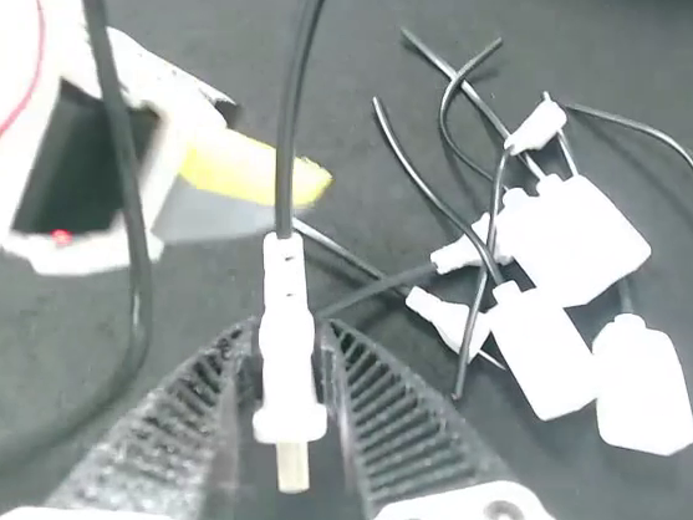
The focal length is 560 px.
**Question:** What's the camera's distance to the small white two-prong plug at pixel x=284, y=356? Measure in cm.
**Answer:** Estimated at 12.1 cm.

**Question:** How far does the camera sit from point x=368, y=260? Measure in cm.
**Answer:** I'd say 28.0 cm.

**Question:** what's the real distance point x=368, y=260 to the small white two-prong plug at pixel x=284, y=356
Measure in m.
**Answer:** ~0.161 m

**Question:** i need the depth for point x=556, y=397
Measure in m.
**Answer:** Roughly 0.227 m from the viewpoint.

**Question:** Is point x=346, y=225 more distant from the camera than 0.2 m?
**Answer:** yep

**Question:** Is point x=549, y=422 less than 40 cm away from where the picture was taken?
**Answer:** yep

